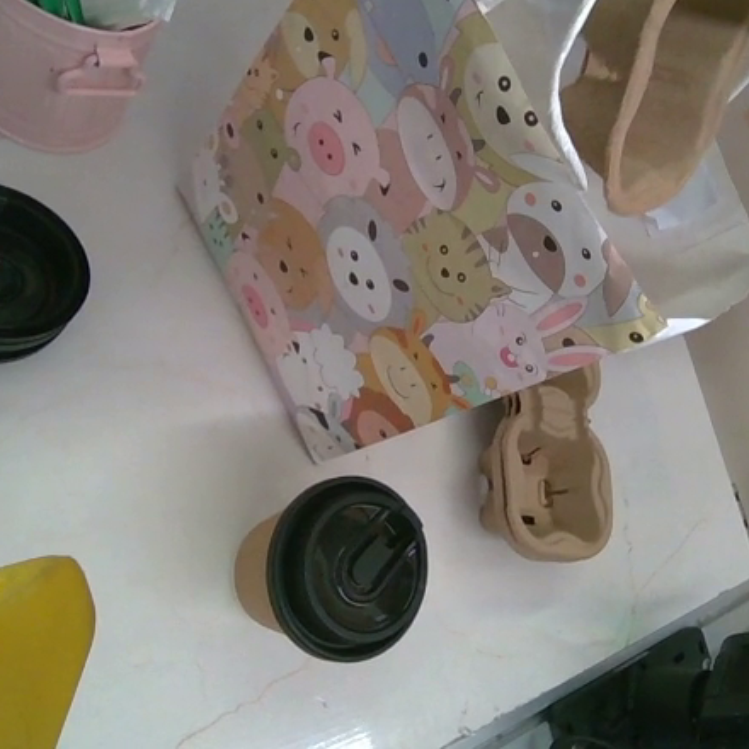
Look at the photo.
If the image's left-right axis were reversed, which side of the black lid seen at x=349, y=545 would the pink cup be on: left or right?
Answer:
right
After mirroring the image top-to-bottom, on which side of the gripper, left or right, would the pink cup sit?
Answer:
left
